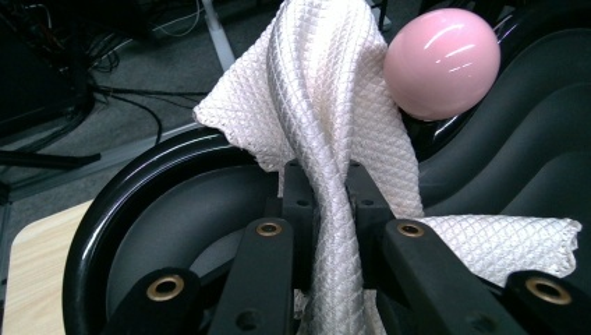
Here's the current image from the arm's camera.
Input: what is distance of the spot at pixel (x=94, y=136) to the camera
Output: 1.26 m
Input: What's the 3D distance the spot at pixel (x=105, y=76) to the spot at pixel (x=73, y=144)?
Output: 0.40 m
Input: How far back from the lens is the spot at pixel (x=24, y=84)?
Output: 1.13 m
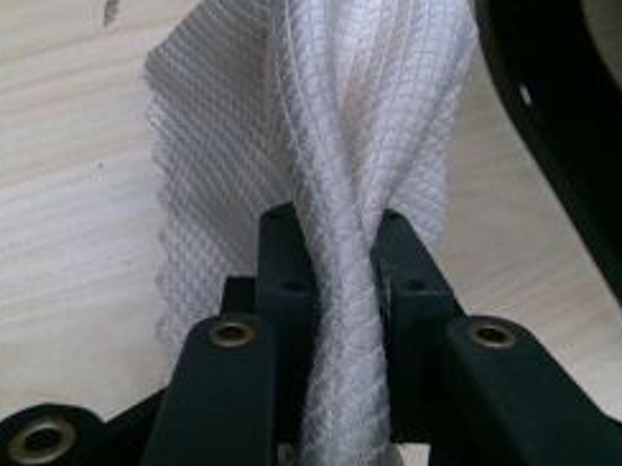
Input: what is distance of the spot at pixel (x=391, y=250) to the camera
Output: 0.09 m
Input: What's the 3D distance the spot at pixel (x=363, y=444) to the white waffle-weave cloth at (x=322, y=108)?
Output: 0.05 m
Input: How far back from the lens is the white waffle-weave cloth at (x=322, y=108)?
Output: 0.10 m
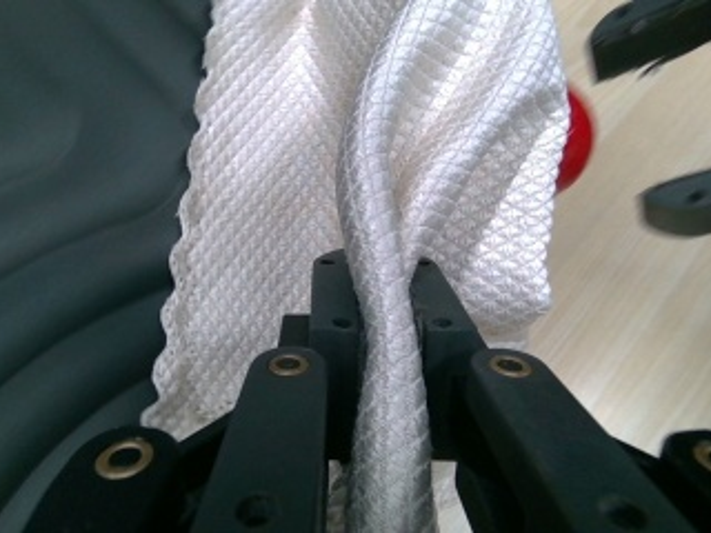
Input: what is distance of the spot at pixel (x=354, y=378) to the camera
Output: 0.08 m
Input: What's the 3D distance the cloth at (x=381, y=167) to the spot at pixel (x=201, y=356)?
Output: 0.09 m
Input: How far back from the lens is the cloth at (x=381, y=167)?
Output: 0.10 m
